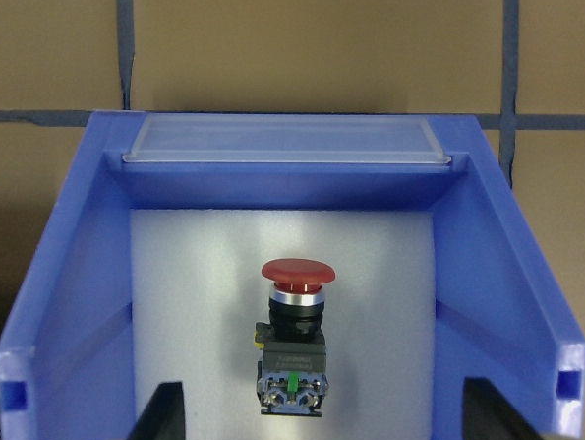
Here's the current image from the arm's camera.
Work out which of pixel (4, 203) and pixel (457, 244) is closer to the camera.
pixel (457, 244)
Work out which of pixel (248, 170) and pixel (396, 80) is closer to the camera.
pixel (248, 170)
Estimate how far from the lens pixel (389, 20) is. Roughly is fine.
286 millimetres
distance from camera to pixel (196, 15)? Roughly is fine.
279 millimetres
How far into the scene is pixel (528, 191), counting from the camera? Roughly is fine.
298 millimetres
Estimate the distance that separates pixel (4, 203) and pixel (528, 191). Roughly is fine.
332 millimetres
